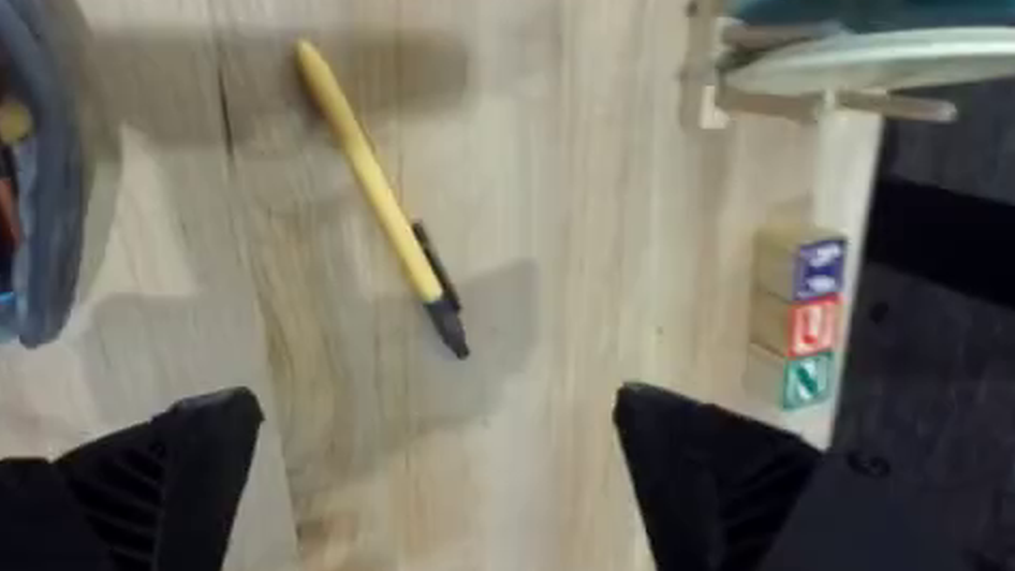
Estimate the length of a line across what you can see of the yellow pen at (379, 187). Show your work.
Physical size ≈ 14.4 cm
Edge pixels: (302, 42), (467, 353)
Size in pixels = √((467 − 302)² + (353 − 42)²) = 352 px
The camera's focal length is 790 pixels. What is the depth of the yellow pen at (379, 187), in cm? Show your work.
Distance from the camera = focal length × physical size ÷ size in pixels = 790 × 14.4 ÷ 352 = 32.3 cm
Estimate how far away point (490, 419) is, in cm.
37.6
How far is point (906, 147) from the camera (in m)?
1.496
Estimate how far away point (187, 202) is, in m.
0.294
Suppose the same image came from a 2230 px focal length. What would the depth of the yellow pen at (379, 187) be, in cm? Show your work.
Distance from the camera = focal length × physical size ÷ size in pixels = 2230 × 14.4 ÷ 352 = 91.2 cm
